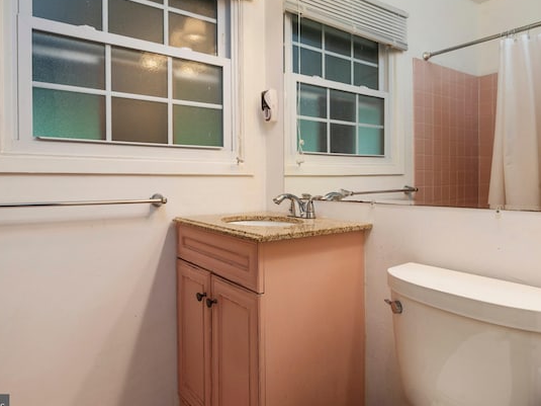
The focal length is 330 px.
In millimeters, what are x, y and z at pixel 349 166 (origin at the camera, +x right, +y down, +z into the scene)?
(334, -155, 1420)

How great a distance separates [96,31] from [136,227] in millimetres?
783

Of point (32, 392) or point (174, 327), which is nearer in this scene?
point (32, 392)

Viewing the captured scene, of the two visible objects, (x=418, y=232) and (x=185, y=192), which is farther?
(x=185, y=192)

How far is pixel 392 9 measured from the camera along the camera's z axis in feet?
4.15

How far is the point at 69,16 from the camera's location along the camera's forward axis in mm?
1238

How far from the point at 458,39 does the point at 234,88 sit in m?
0.95

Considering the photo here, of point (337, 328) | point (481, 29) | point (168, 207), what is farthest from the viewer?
point (168, 207)

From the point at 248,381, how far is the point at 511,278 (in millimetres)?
797

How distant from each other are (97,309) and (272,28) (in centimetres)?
150

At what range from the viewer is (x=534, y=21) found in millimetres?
890

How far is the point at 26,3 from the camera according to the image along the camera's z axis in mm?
1155

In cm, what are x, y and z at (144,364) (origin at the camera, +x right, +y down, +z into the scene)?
(-54, 69, 141)

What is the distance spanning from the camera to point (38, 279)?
1.20 m

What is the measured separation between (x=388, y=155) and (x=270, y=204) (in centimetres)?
64

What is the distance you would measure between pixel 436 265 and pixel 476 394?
1.24 ft

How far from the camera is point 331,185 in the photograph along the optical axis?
1.45m

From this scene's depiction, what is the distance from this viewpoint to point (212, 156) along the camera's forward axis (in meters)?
1.55

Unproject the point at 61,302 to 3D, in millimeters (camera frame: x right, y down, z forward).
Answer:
(-790, 374, 1238)

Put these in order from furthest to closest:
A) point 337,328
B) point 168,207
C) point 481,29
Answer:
point 168,207, point 337,328, point 481,29

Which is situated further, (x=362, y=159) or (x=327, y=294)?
(x=362, y=159)

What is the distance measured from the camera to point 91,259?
1.29 metres

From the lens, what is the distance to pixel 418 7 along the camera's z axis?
3.88ft
